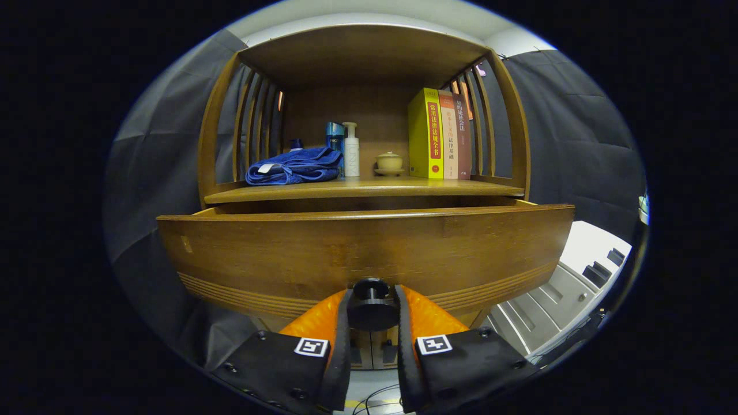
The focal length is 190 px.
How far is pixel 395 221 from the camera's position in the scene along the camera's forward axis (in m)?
0.139

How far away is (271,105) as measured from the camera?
1.307 feet

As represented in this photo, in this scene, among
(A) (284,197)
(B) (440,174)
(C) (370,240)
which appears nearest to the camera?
(C) (370,240)

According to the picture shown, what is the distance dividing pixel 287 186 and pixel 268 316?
0.228 m

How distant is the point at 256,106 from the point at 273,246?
0.447 m

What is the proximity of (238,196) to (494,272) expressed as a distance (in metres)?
0.353

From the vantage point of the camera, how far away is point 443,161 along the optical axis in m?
0.421

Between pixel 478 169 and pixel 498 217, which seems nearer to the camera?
pixel 498 217

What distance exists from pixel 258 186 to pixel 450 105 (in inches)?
19.76

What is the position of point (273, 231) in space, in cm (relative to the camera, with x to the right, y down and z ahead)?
(-7.9, 1.5, 13.4)

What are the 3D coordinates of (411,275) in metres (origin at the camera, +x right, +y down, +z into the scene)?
(0.032, 0.059, 0.150)

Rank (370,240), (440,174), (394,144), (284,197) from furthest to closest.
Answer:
(394,144), (440,174), (284,197), (370,240)

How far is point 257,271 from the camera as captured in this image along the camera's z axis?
0.464 feet

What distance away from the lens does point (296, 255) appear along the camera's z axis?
14.0 cm

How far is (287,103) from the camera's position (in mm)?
492

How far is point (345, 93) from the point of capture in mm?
501

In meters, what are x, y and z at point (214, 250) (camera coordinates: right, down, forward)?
(-0.160, 0.041, 0.135)

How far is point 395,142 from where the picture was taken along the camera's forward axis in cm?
55.6

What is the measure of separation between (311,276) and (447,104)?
0.510 m

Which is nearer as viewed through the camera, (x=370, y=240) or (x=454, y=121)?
(x=370, y=240)

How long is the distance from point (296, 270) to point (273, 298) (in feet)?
0.173

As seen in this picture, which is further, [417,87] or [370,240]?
[417,87]

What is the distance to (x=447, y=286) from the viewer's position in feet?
0.514
